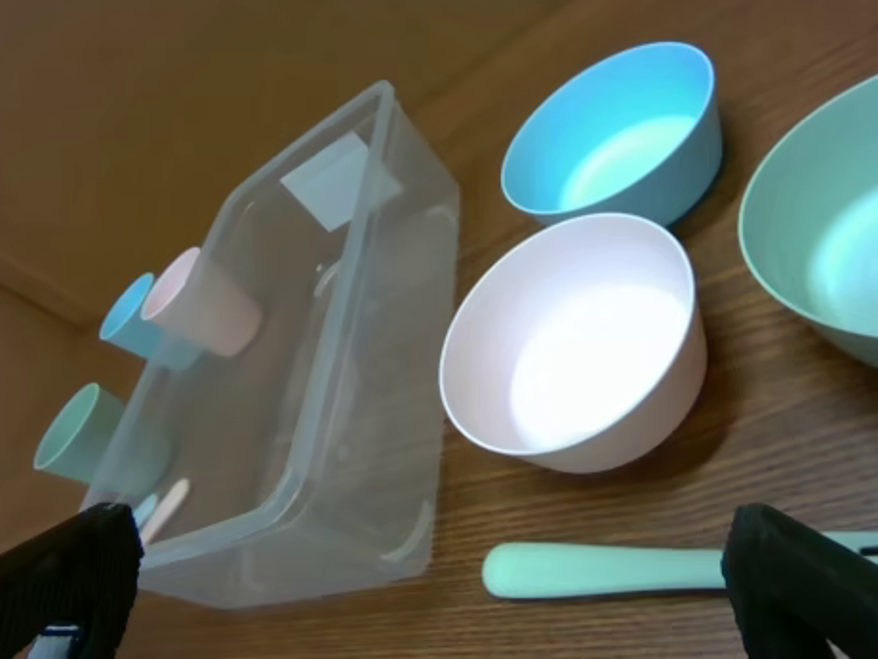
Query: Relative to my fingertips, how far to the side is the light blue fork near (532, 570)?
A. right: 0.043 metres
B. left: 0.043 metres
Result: A
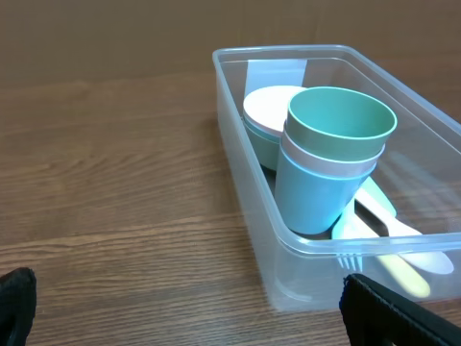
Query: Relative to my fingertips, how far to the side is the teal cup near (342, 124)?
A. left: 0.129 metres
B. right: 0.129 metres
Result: B
